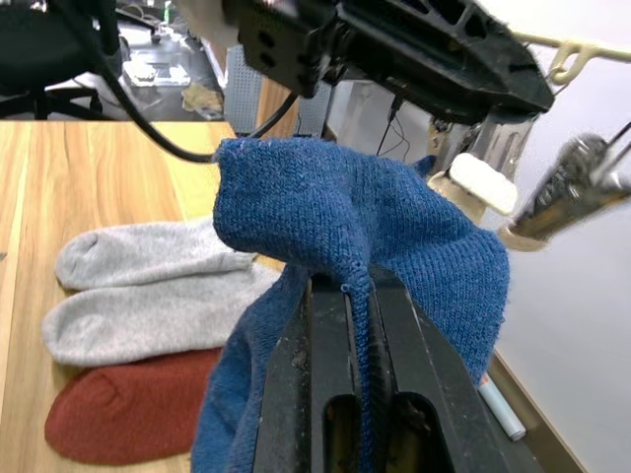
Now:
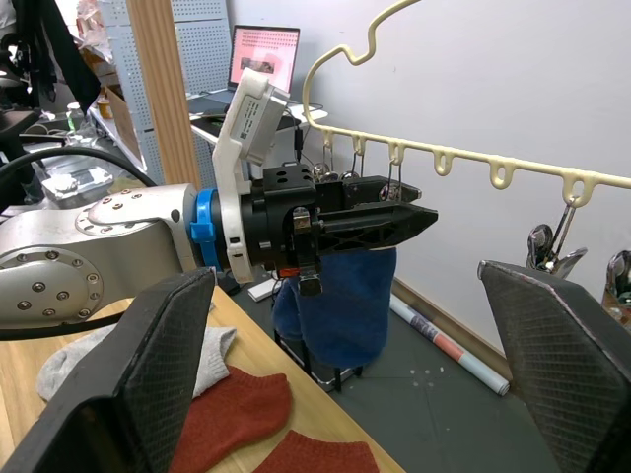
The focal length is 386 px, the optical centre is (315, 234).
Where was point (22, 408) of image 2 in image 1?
[33, 281]
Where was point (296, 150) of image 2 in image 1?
[391, 110]
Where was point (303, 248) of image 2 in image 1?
moved
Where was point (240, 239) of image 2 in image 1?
moved
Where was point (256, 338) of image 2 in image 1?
hidden
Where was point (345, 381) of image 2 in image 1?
hidden
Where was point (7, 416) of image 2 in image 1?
[15, 284]
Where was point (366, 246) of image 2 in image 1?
moved
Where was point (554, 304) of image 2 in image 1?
on the gripper
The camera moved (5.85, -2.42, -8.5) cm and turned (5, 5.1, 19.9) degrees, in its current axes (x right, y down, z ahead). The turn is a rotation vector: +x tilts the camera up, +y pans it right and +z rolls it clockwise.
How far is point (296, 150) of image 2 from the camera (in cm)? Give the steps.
Same point in image 1: (391, 110)
Lens distortion: small
Without the rotation = (391, 110) rotated by (-5, -5.1, -19.9) degrees = (316, 135)
Parallax in x = 316 - 296 = 20 px
Pixels from centre = 316 - 315 = 1 px
Depth = (focal length × move right - pixels from centre × move ahead) / parallax = (386 × 5.85 - 1 × (-8.5)) / 20 = (2258.1 - (-8.5)) / 20 = 2266.6 / 20 = 113.3 cm
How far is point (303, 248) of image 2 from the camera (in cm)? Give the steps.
Same point in image 1: it moved, so can't triangulate
Depth ≈ 21.3 cm
